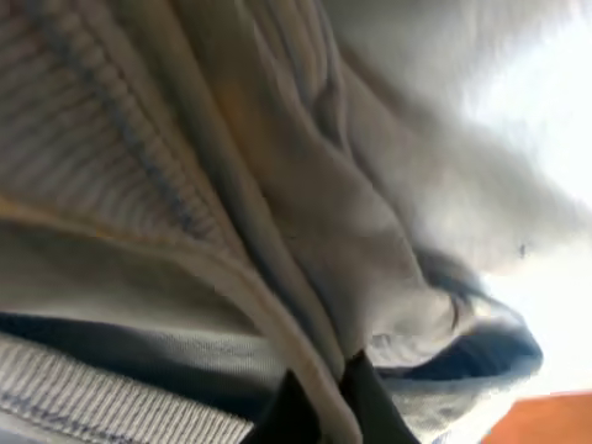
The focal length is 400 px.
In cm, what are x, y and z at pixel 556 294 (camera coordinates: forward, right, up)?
(11.9, 8.3, -2.3)

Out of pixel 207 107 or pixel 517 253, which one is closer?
pixel 207 107

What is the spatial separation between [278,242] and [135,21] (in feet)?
0.17

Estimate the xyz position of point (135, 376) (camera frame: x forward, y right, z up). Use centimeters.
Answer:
(12.0, -4.6, -4.5)

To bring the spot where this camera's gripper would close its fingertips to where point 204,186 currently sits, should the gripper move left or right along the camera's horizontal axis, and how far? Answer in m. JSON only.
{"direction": "left", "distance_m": 0.028}

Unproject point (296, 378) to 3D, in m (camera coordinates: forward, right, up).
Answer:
(0.074, 0.000, -0.029)

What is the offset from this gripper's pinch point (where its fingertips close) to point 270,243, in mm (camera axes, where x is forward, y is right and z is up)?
(0, -14, 29)

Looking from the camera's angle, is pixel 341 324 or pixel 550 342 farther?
pixel 550 342

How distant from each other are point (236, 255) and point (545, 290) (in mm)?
96

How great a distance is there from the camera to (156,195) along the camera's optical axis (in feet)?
0.29

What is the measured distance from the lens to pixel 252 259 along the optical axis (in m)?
0.10

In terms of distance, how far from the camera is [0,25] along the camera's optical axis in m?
0.07

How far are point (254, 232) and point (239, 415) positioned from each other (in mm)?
69

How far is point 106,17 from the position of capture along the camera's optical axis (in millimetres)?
75

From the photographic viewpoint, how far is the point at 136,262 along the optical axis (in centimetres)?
9.9

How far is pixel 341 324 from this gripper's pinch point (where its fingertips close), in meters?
0.01

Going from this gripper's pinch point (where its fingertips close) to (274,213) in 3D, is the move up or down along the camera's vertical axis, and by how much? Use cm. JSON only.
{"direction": "up", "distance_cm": 3.6}

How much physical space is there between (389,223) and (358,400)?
46 millimetres

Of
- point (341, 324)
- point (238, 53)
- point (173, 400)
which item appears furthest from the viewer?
point (173, 400)

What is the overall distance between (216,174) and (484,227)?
0.07m

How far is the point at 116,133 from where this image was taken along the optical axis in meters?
0.08

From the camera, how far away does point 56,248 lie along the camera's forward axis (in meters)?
0.10

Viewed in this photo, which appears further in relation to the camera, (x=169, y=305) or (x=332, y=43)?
(x=169, y=305)

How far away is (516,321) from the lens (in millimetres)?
126

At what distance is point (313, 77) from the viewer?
82 mm

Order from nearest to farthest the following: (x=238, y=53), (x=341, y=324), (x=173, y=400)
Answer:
1. (x=238, y=53)
2. (x=341, y=324)
3. (x=173, y=400)

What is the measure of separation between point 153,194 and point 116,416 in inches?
2.81
